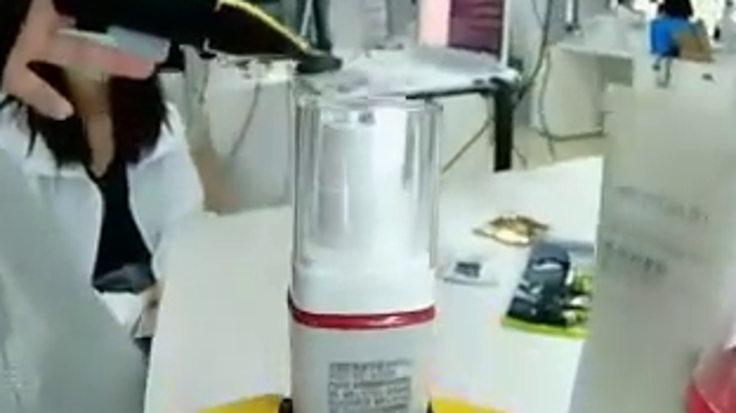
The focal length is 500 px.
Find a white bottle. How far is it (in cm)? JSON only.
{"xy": [364, 154], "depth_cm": 8.5}
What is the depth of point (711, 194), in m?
0.097
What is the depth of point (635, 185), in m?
0.121
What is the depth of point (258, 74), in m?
1.900
